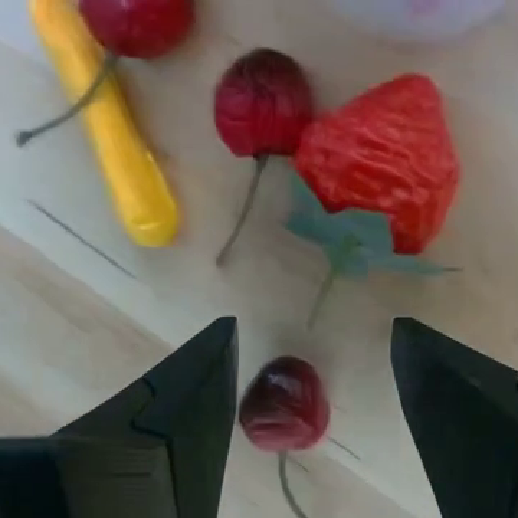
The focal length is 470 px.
If a detector's box slid from the strawberry near (384,144) onto the dark red cherry near (282,407) by mistake, did it slide left or right?
left
Passing an item from the spot of the dark red cherry near (282,407) to the spot of the strawberry near (384,144), which image direction does it move: left or right?
right
